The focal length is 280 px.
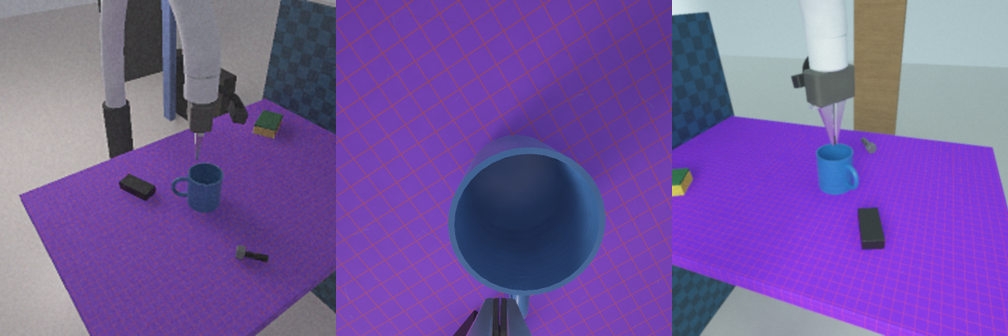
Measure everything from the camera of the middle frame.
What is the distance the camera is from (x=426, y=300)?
23.2 centimetres

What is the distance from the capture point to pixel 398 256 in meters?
0.224

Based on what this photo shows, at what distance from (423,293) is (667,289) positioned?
0.209m

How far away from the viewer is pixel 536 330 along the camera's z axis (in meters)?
0.241

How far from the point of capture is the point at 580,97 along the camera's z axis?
0.205 m

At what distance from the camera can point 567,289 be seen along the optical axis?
234 millimetres

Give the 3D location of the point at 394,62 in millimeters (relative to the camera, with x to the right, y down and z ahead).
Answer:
(-75, -72, 198)

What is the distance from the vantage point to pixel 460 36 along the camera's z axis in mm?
196

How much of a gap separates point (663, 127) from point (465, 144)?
0.149 meters

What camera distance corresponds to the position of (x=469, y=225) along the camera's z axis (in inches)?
6.88

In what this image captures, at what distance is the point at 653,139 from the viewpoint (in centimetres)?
21.2

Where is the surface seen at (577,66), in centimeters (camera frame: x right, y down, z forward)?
(5.3, -7.2, 20.1)

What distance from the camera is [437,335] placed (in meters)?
0.239

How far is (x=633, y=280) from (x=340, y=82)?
27.6 centimetres

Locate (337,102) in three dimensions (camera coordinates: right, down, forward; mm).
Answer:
(-117, -46, 201)
